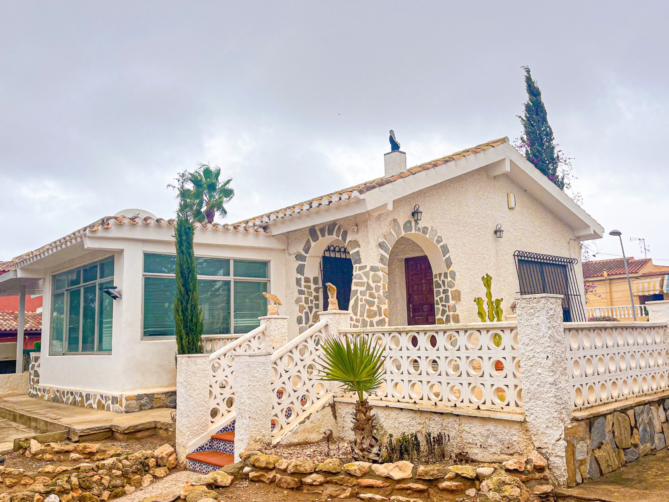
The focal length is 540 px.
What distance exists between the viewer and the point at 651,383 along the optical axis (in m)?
6.45

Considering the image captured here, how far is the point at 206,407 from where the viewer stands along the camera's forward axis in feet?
25.1

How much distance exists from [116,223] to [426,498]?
24.1 feet

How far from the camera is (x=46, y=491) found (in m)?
6.24

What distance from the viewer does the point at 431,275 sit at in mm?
11608

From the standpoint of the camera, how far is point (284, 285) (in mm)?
11755

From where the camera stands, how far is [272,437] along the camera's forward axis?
268 inches

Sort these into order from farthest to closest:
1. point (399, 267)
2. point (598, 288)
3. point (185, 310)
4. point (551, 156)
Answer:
point (598, 288) > point (551, 156) > point (399, 267) > point (185, 310)

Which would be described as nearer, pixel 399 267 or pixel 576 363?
pixel 576 363

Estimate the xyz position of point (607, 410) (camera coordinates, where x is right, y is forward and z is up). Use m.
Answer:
(2.71, 5.31, -1.58)

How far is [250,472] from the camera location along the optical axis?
5813 mm

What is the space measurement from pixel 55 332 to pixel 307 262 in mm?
6461

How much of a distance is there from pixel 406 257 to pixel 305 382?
540 centimetres

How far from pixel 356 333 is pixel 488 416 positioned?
2356 millimetres

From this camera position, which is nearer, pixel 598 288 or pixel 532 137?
pixel 532 137

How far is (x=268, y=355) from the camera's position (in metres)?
6.85

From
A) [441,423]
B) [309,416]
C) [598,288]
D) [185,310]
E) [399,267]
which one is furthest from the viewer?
[598,288]

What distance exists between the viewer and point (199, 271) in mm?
10910

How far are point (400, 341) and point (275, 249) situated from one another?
219 inches

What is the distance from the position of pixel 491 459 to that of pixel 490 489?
2.70ft

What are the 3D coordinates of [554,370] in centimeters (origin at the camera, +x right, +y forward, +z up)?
(201, 490, -109)

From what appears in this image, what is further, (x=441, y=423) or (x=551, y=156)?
(x=551, y=156)

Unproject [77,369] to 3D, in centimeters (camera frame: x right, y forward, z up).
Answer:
(-538, 1150, -248)
